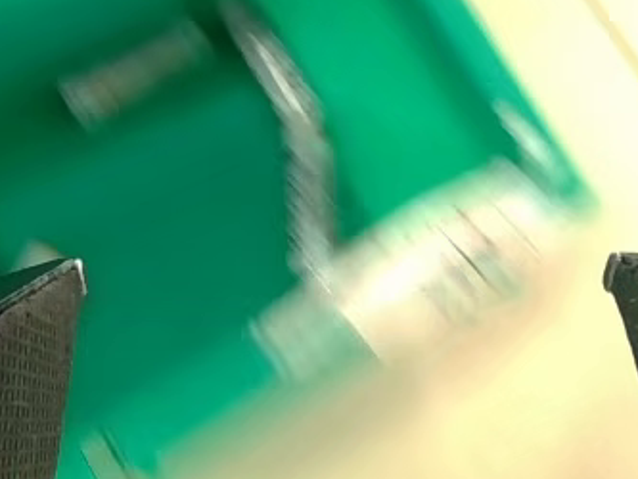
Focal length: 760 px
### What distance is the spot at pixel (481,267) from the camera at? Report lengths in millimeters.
194

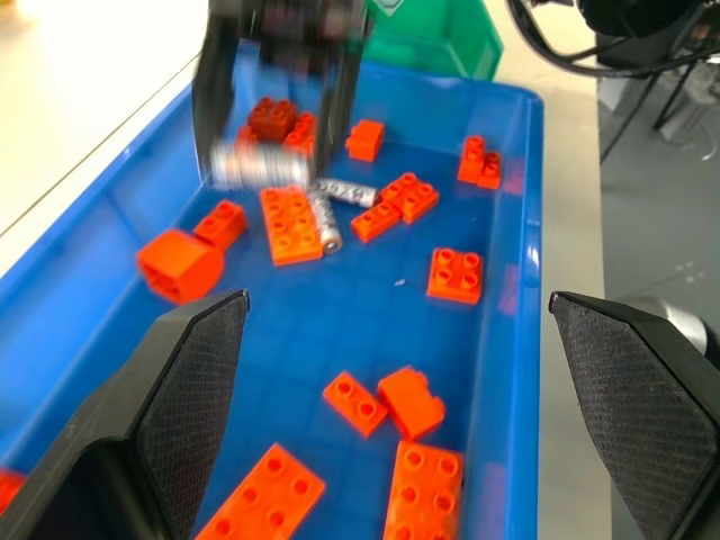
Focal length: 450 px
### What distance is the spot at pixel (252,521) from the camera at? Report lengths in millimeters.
178

